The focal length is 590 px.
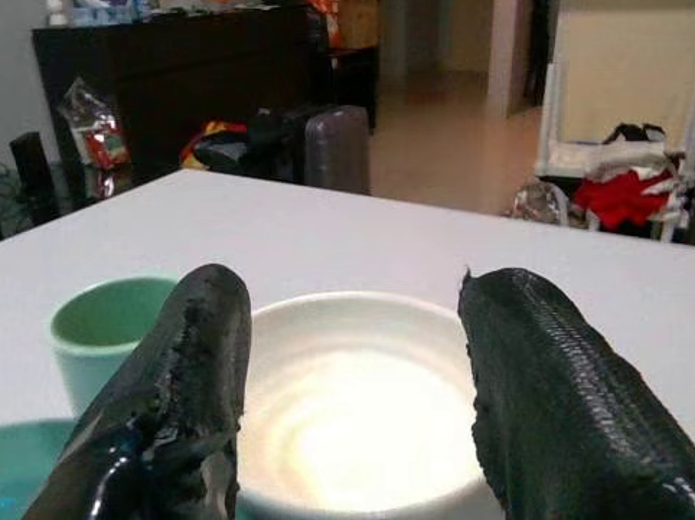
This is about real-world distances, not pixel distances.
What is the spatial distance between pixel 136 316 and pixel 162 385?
27.6 centimetres

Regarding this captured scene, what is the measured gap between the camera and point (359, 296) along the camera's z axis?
1.093ft

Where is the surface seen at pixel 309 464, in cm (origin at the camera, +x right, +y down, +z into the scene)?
(-1.9, 10.0, 28.7)

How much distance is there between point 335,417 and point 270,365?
0.144ft

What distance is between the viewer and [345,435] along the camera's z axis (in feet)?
0.993

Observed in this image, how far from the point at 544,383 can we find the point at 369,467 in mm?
236

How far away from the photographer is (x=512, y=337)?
0.259ft

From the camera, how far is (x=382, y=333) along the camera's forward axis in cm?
33.0

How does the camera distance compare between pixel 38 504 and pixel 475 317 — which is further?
pixel 475 317

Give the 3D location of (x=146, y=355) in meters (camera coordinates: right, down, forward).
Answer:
(-0.024, 0.011, 0.068)

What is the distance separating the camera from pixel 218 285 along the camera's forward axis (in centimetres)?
8.8

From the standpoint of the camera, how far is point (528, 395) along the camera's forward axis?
71 millimetres

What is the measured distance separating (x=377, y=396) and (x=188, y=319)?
0.254 metres

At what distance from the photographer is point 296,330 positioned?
32.8cm

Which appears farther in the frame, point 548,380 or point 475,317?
point 475,317

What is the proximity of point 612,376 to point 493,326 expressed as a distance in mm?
21

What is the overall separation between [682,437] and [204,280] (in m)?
0.065

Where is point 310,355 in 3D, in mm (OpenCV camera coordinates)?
(-21, 53, 326)

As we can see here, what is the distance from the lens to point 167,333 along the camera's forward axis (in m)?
0.071

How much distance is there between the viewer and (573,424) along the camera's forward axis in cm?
6.3
